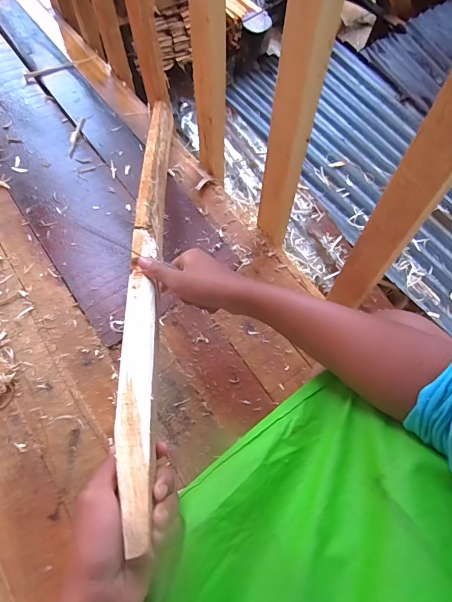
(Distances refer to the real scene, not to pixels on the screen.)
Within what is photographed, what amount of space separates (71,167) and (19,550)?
0.670 metres

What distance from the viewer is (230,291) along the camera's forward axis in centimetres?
42.8

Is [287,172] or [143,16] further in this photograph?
[143,16]

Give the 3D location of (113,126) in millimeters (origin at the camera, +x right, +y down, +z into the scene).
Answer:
(-248, -386, 826)

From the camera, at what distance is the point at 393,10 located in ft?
5.693

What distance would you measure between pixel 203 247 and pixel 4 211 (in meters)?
0.398

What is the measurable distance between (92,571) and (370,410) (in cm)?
28.7

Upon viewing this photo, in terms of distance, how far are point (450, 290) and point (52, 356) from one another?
4.221 ft

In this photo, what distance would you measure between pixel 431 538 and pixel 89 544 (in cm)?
27.1

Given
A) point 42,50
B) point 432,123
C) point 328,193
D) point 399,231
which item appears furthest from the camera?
point 328,193

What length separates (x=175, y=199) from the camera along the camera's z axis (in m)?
0.741

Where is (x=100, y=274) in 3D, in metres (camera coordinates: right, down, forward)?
(-0.222, -0.046, 0.660)

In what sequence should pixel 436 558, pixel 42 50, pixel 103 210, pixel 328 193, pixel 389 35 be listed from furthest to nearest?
pixel 389 35
pixel 328 193
pixel 42 50
pixel 103 210
pixel 436 558

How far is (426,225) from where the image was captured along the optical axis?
54.45 inches

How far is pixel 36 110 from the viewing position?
2.805 ft

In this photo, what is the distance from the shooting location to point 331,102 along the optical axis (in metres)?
1.595

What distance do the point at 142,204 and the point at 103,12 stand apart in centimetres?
56.9

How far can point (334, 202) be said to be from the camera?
53.95 inches

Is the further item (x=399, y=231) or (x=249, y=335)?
(x=249, y=335)

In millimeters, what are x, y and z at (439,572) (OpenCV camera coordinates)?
(167, 213, 293)

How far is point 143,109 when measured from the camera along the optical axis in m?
0.856

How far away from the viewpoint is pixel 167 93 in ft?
2.610

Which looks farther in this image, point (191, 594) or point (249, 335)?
point (249, 335)
